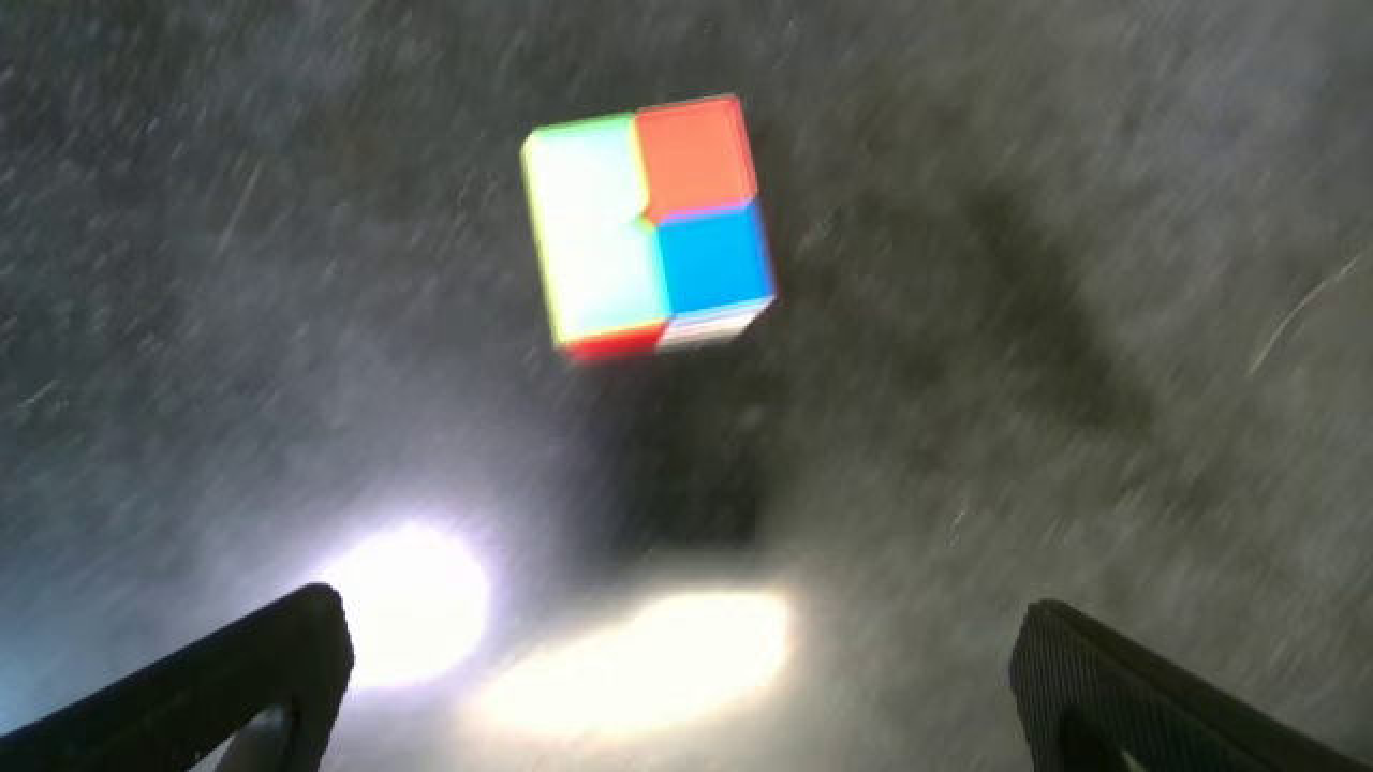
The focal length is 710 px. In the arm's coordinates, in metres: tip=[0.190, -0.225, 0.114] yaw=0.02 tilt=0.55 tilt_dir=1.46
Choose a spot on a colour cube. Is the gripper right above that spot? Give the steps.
Colour cube: at (651, 226)
Where the gripper would land: (657, 515)
Gap right in the picture: about -0.005 m
Gap up in the picture: about 0.072 m
Picture right, in the arm's axes = (cos(yaw), sin(yaw)) = (cos(0.02), sin(0.02)) = (1.000, 0.020)
Picture up, in the arm's axes = (-sin(yaw), cos(yaw)) = (-0.020, 1.000)
Move = gap right * picture right + gap up * picture up = -0.005 * (1.000, 0.020) + 0.072 * (-0.020, 1.000) = (-0.006, 0.072) m
New position = tip + move = (0.190, -0.225) + (-0.006, 0.072) = (0.184, -0.153) m
Length of the move = sqrt((-0.006)^2 + 0.072^2) = 0.072 m
Lined up (within 0.02 m)? 0.072 >= 0.02, so no
